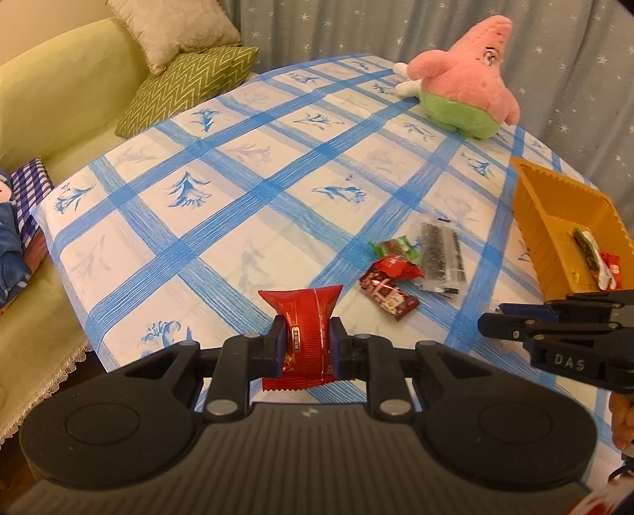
Q1. Quick one: is the dark red snack packet at (375, 283) under 4 centimeters wide?
(a) Yes (b) No
A1. a

Q2. How far would I have to move to get from the dark red snack packet at (375, 283) to the yellow tray at (551, 204) in a straight line?
(a) 34.4 centimeters (b) 71.1 centimeters
A2. a

